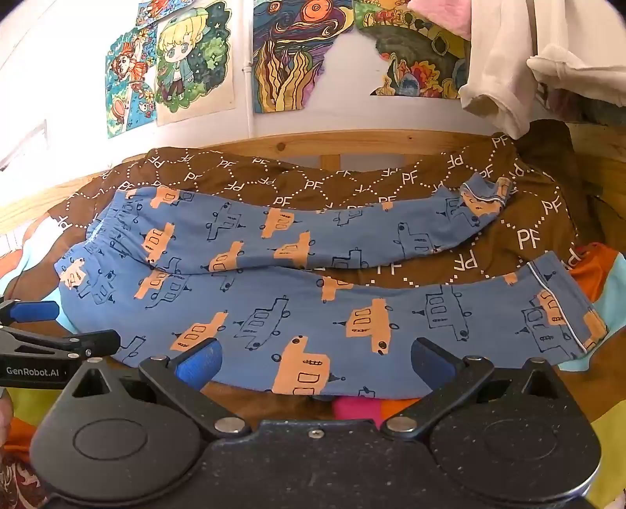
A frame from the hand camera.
What is the distance between the camera and point [489, 305], in centimeters? Return JSON.
Answer: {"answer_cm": 25.5}
Estimate the camera's range to point [319, 247]. Give it in centimeters. Return JSON.
Answer: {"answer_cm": 38.6}
Could you estimate how far point [416, 294] is from the camera, in centimeters? Return JSON.
Answer: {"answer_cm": 30.6}
What's the depth to point [214, 68], in centimeters? Return JSON.
Answer: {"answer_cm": 60.7}
How far is point [468, 47] from where the picture was taken, in centimeters? Return JSON.
Answer: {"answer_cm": 48.0}
